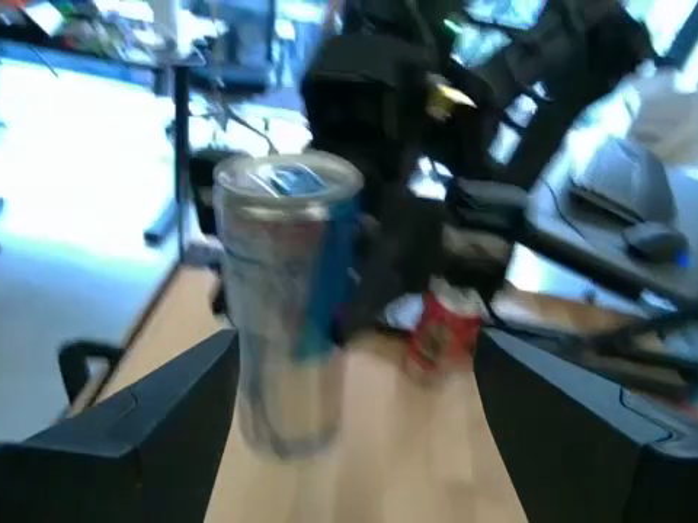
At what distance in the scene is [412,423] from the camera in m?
0.532

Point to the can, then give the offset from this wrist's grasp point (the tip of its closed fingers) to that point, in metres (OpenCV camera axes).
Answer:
(282, 297), offset (-0.025, -0.007, 0.057)

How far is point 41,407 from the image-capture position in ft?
4.261

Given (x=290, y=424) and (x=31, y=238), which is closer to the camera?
(x=290, y=424)

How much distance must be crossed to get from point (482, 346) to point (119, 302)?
1.836 meters

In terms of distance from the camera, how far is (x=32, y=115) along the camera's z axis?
2743 millimetres

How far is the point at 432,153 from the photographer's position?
10.29 inches

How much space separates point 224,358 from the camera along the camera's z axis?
90mm

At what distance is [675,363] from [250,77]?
2.583 meters

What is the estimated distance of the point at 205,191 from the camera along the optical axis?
261 mm

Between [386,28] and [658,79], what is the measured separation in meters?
3.340

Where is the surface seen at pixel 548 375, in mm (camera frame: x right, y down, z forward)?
(34, 19, 82)

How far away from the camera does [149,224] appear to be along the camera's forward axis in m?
2.121

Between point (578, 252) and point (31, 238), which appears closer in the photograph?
point (578, 252)

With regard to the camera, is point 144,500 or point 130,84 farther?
point 130,84

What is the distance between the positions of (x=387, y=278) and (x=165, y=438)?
0.476 ft

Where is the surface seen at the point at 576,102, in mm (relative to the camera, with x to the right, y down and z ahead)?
(217, -153, 469)

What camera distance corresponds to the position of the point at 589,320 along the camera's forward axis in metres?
0.744
